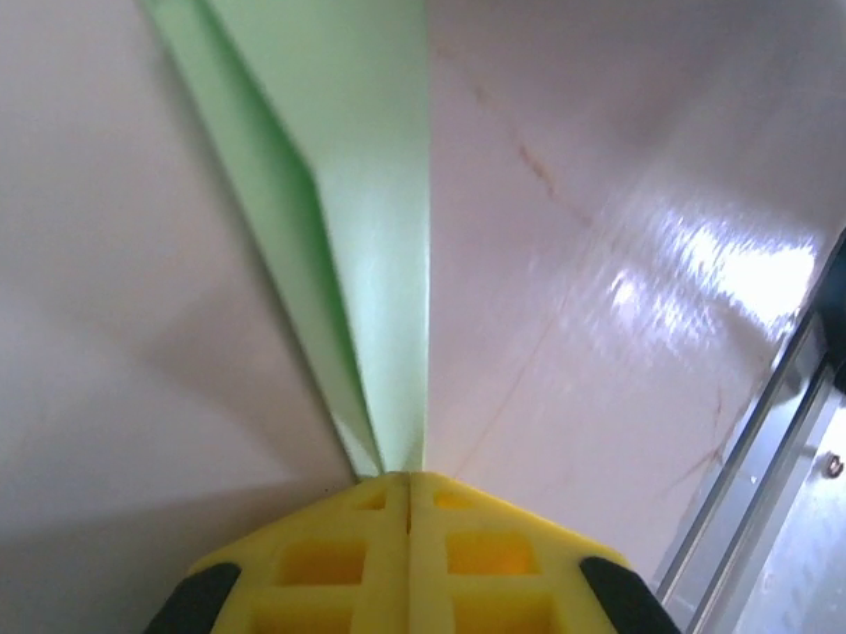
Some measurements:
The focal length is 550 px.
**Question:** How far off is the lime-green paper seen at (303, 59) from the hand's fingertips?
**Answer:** 7.2 centimeters.

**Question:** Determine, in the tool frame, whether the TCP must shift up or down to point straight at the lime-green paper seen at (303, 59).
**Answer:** Up.

